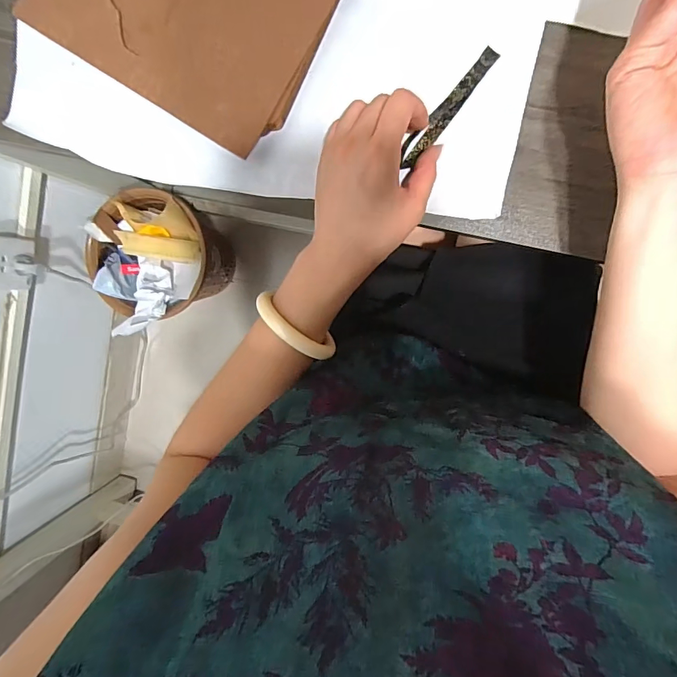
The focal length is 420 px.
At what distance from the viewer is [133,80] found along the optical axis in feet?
1.164

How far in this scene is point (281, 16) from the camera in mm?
336

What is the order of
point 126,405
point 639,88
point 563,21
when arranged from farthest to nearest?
point 126,405 > point 563,21 > point 639,88

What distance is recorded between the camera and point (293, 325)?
333 millimetres

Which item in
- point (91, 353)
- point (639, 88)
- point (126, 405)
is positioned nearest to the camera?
point (639, 88)

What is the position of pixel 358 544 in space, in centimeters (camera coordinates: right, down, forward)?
(1.0, 10.1, 20.6)

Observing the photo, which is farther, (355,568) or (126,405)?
(126,405)

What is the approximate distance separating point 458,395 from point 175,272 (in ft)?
2.390

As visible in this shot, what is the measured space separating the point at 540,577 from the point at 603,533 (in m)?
0.043

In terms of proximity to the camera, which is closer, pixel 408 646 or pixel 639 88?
pixel 408 646

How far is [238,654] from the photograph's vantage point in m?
0.171

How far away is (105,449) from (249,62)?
1044 mm

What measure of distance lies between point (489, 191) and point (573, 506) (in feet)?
0.791

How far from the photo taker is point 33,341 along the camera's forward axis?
2.667 feet

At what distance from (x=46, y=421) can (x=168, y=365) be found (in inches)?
14.07

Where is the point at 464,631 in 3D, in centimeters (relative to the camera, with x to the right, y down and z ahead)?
(5.2, 12.1, 17.3)

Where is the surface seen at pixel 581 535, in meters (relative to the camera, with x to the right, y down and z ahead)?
(0.121, 0.098, 0.208)

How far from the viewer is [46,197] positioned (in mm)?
779

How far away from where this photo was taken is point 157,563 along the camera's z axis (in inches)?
7.97

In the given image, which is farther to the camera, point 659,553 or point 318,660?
point 659,553

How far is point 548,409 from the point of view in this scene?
328mm

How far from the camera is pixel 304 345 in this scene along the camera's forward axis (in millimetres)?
336

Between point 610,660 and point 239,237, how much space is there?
1.062 m
